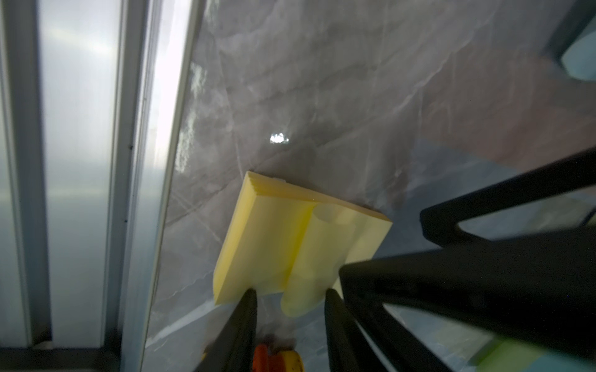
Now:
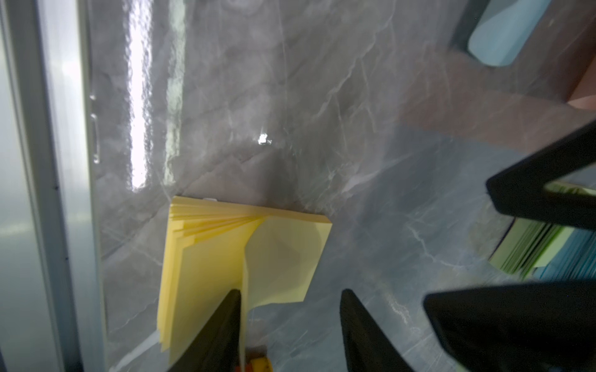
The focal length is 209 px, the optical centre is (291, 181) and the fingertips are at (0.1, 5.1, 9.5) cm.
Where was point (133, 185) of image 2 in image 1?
[211, 154]
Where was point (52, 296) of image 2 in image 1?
[109, 257]
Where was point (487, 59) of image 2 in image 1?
[575, 72]
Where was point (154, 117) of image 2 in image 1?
[246, 86]
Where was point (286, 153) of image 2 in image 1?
[361, 142]
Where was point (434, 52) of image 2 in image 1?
[525, 57]
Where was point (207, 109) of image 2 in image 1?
[297, 85]
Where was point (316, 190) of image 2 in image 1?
[380, 185]
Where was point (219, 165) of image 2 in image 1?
[296, 146]
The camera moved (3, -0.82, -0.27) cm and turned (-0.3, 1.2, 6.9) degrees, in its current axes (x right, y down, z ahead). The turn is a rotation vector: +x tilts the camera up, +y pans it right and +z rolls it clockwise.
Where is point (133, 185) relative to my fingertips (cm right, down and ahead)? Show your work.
In image 1: (211, 154)
Lens distortion: small
Without the rotation = (211, 154) rotated by (0.3, -1.2, -6.9) degrees = (203, 163)
Parallax in x = 203 - 133 = 70 px
Pixels from centre = 203 - 291 = -88 px
Depth = (focal length * move right - pixels from centre * move ahead) / parallax = (209 * 3 - (-88) * (-0.27)) / 70 = (627 - 23.76) / 70 = 603.24 / 70 = 8.6 cm
Right of the camera = (x - centre x) * depth / focal length = (133 - 291) * 8.6 / 209 = -6.5 cm
Down from the camera = (y - centre y) * depth / focal length = (185 - 181) * 8.6 / 209 = 0.2 cm
Offset = (right, down, depth) - fingertips = (-6.5, 0.2, 8.6) - (0.1, 5.1, 9.5) = (-6.6, -4.9, -0.9) cm
Between the fingers? no
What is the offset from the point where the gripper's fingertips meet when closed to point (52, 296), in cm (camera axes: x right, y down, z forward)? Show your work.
In image 1: (109, 257)
Lens distortion: small
Without the rotation = (109, 257) rotated by (0.3, -1.2, -6.9) degrees = (112, 279)
Parallax in x = 112 - 52 = 60 px
Pixels from centre = 112 - 291 = -179 px
Depth = (focal length * move right - pixels from centre * move ahead) / parallax = (209 * 3 - (-179) * (-0.27)) / 60 = (627 - 48.33) / 60 = 578.67 / 60 = 9.6 cm
Right of the camera: about -11.0 cm
Down from the camera: about 5.0 cm
Offset = (right, down, depth) - fingertips = (-11.0, 5.0, 9.6) - (0.1, 5.1, 9.5) = (-11.1, -0.1, 0.1) cm
Between the fingers? no
